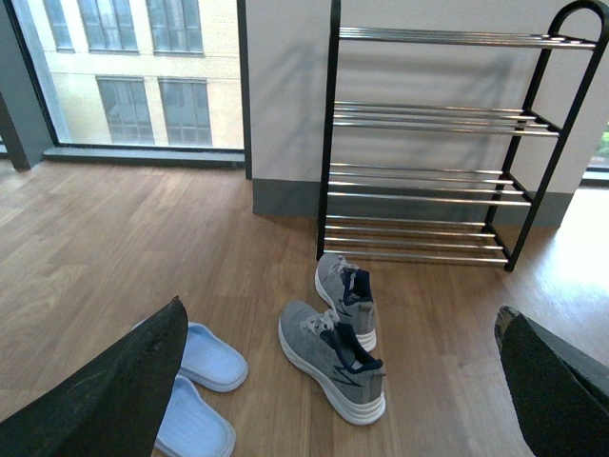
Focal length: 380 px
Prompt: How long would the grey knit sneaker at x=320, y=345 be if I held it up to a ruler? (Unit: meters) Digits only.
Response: 0.257

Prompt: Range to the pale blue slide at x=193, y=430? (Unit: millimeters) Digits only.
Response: 574

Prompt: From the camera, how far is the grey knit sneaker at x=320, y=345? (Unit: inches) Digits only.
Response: 25.4

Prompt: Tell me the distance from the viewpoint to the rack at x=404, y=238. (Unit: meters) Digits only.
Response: 1.056

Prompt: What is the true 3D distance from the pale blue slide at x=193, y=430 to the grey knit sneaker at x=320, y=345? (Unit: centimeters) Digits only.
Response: 23.6

